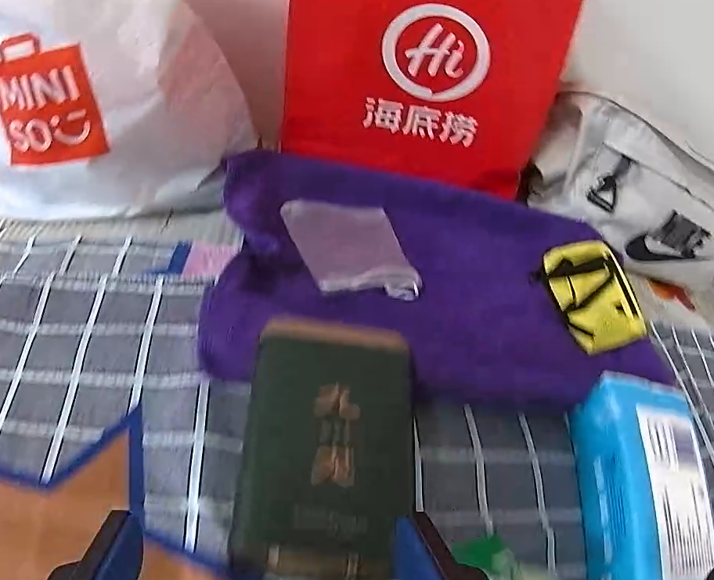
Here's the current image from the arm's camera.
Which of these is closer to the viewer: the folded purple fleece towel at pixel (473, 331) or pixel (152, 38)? Pixel (152, 38)
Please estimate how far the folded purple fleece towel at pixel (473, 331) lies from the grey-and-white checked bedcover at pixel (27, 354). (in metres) 0.314 meters
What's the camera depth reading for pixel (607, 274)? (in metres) 0.397 meters
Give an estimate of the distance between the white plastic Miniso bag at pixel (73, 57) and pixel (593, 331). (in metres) 0.420 meters
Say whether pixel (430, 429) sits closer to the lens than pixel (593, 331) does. Yes
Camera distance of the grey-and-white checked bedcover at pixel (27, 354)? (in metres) 0.260 meters
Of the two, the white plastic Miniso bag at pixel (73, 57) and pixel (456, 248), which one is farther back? Pixel (456, 248)
